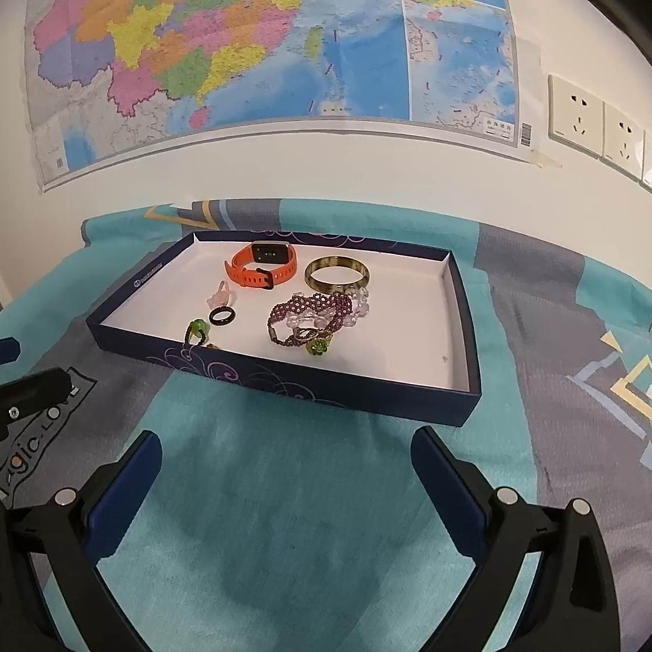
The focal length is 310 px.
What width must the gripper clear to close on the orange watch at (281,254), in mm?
about 72 millimetres
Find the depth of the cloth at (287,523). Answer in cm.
about 13.3 centimetres
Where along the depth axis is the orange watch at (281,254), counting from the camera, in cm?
about 31.0 centimetres
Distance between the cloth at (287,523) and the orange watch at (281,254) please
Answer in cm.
about 25.5 centimetres
